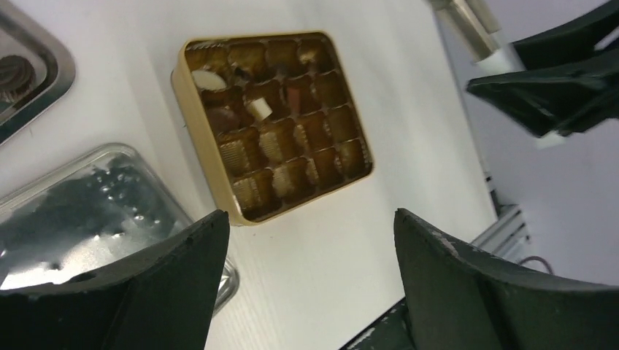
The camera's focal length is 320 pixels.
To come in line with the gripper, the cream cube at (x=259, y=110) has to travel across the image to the right.
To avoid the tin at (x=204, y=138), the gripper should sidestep right.
